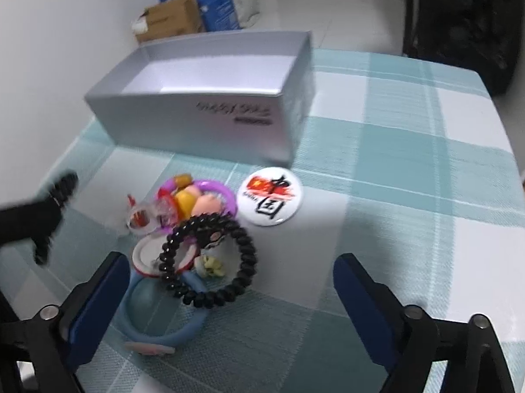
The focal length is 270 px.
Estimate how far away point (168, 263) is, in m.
0.137
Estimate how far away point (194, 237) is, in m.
0.149
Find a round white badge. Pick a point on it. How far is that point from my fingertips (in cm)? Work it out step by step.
Where the fingertips would meet: at (235, 254), depth ~ 12.9 cm
Round white badge: at (270, 195), depth ~ 16.7 cm
Ahead = object depth - fingertip depth = 16.7 - 12.9 = 3.8 cm
Right of the fingertips ~ 2.2 cm
Down from the fingertips ~ -2.7 cm
Total distance = sqrt(ahead**2 + right**2 + down**2) = sqrt(3.8**2 + 2.2**2 + (-2.7)**2) = 5.2 cm
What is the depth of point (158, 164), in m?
0.221
